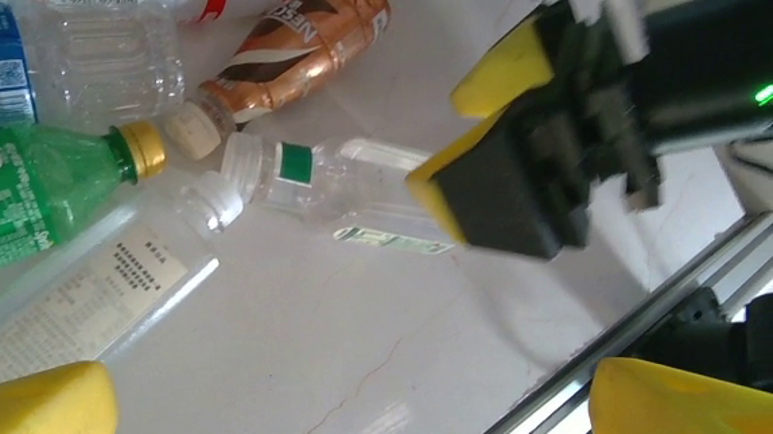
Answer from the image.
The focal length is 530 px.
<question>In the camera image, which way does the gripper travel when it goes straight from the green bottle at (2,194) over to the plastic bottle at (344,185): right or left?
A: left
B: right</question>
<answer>B</answer>
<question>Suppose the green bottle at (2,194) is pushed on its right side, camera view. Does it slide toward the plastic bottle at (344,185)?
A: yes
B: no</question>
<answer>B</answer>
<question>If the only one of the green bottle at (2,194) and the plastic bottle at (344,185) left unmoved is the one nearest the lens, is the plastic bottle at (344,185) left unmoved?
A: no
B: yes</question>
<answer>A</answer>
